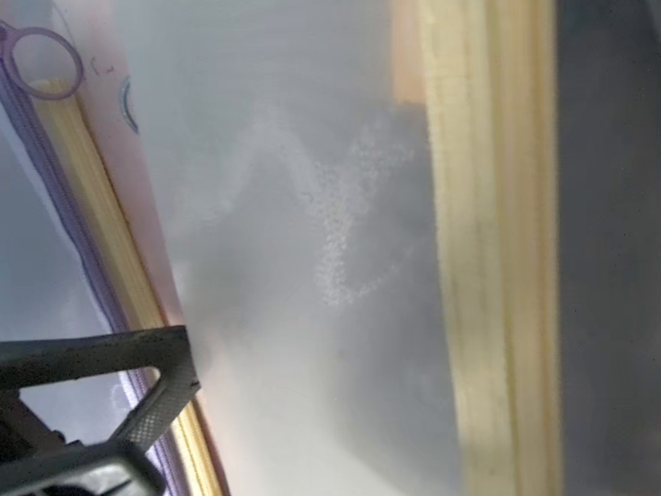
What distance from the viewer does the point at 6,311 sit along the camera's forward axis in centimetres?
28.2

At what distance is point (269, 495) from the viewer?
17.5 cm

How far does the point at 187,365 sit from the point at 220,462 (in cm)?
4.2

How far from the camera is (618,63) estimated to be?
0.071 metres

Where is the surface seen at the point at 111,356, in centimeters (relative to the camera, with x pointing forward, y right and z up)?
(17.7, -7.1, -3.4)

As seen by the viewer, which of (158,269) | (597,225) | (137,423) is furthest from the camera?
(158,269)

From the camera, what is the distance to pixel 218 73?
12.3 centimetres

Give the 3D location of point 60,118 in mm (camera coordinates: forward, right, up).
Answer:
(214, -105, 48)

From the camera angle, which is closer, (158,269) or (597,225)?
(597,225)

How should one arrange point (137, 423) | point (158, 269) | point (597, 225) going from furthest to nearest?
1. point (158, 269)
2. point (137, 423)
3. point (597, 225)

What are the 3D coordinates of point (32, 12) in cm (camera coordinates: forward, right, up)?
(23.1, -12.5, 9.5)

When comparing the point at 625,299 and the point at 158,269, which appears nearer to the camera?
the point at 625,299

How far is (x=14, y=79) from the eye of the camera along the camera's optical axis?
204 millimetres

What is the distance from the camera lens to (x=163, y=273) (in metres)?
0.217

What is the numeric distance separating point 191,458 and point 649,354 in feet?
0.585

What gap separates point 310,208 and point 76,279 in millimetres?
146

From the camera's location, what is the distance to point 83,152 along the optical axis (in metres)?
0.216

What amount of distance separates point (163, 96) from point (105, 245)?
0.089 metres

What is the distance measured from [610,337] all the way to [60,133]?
0.694 feet

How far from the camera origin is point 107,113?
20.9cm

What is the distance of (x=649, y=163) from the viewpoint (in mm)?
72

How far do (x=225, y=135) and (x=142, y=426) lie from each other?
10.1 centimetres
